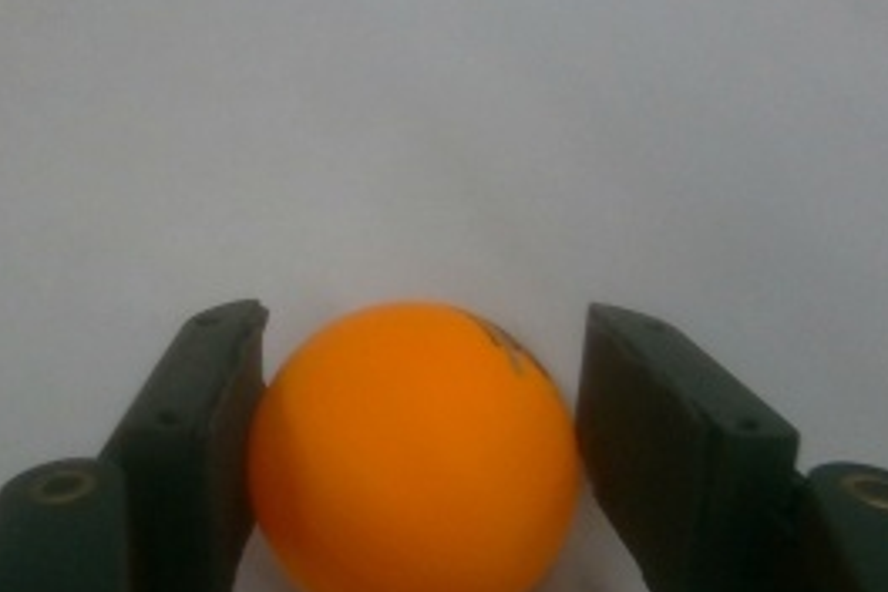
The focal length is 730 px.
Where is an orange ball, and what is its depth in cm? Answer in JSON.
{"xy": [408, 472], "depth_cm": 7.5}
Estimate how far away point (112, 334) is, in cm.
12.4
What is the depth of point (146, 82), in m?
0.14
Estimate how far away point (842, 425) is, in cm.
11.4
